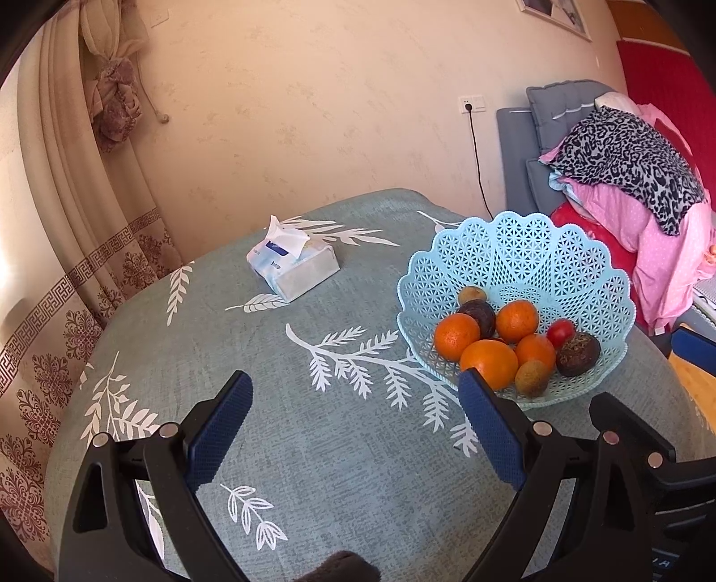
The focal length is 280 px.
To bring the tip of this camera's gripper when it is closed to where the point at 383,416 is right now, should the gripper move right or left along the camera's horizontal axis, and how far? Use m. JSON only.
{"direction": "right", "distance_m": 0.023}

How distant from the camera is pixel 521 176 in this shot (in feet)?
3.851

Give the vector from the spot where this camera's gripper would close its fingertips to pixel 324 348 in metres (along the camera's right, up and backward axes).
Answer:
(-0.031, -0.018, -0.146)

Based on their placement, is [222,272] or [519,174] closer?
[222,272]

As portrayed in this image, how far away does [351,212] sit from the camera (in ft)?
1.679

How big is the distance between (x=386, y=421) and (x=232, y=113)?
115.0 cm

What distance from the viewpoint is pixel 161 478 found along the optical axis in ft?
0.145

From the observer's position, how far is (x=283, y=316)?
331 mm

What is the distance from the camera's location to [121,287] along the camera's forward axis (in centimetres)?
59.5

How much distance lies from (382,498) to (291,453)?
0.272 feet

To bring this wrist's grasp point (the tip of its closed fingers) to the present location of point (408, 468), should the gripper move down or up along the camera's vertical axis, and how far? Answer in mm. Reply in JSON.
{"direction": "down", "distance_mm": 86}

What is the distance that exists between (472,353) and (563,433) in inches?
4.00

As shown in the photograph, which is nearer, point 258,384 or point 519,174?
point 258,384

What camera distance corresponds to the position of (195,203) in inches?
38.03

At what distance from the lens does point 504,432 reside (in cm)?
6.9

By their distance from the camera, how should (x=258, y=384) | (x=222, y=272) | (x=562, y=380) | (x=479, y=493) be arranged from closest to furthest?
1. (x=479, y=493)
2. (x=562, y=380)
3. (x=258, y=384)
4. (x=222, y=272)

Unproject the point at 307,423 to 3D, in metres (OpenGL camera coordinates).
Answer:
(-0.040, -0.108, -0.213)

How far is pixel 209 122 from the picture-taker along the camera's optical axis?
32.31 inches

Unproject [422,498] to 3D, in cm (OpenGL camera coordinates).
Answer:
(4.5, -13.5, -14.3)

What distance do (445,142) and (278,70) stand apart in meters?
0.824

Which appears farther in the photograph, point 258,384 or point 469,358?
point 258,384

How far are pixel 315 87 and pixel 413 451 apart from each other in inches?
47.10

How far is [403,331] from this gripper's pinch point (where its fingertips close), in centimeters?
8.7

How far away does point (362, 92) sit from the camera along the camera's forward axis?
3.041 ft

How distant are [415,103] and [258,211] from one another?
0.849 meters

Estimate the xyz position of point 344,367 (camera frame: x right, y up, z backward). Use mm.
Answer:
(-10, -67, -252)

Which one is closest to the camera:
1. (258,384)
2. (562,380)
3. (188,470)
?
(188,470)
